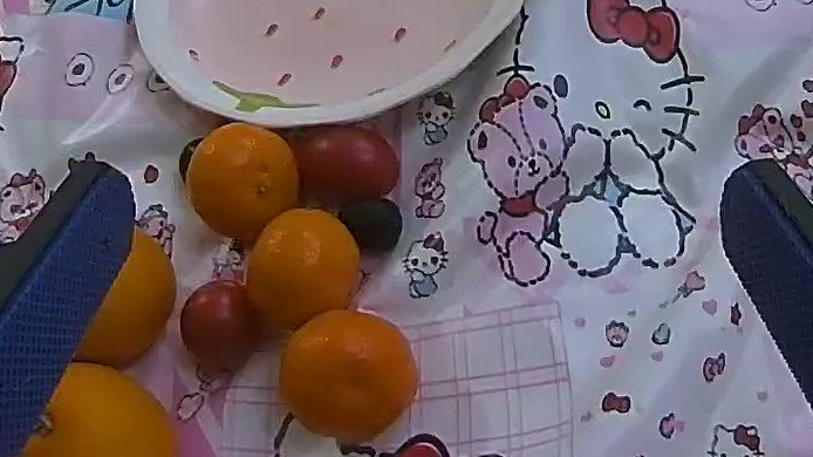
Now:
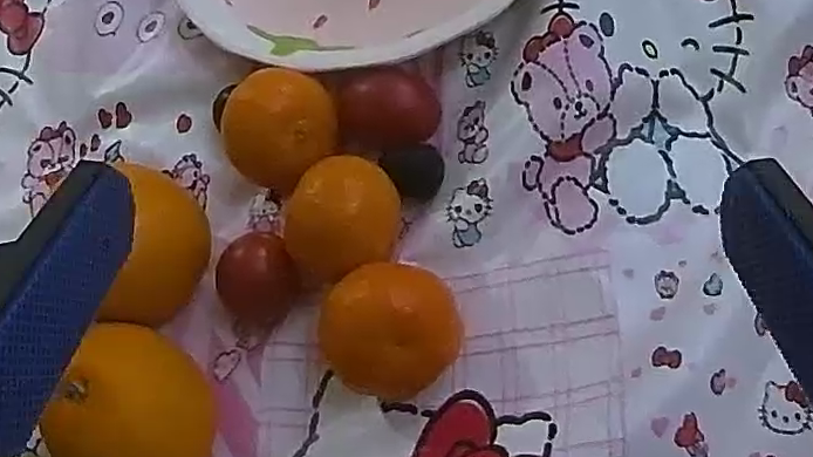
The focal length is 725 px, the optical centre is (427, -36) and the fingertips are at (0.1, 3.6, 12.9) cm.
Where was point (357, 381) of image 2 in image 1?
[317, 423]
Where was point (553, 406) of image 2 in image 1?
[506, 448]
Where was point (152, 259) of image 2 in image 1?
[124, 298]
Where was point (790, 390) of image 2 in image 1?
[738, 434]
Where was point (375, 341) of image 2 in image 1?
[334, 384]
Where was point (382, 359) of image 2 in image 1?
[340, 401]
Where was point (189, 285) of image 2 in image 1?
[155, 328]
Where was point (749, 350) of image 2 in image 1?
[697, 396]
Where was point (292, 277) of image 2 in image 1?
[254, 324]
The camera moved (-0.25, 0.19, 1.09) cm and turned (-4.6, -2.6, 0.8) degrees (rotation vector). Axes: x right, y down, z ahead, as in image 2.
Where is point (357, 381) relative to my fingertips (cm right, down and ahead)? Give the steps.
Match in image 1: (317, 423)
Lens distortion: too large to triangulate
Depth by eye ~ 18.8 cm
Right of the camera ~ -2.0 cm
Down from the camera ~ 12.3 cm
Offset = (right, down, depth) - fingertips = (-2.0, 12.3, 18.8) - (0.1, 3.6, 12.9) = (-2.1, 8.7, 5.9) cm
Is that point where the fingertips would close? no
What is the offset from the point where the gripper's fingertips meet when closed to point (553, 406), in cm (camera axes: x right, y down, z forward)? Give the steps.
Match in image 1: (506, 448)
Lens distortion: too large to triangulate
Depth by eye ~ 18.0 cm
Right of the camera ~ 3.7 cm
Down from the camera ~ 12.9 cm
Offset = (right, down, depth) - fingertips = (3.7, 12.9, 18.0) - (0.1, 3.6, 12.9) = (3.6, 9.3, 5.1) cm
Is that point where the fingertips would close? no
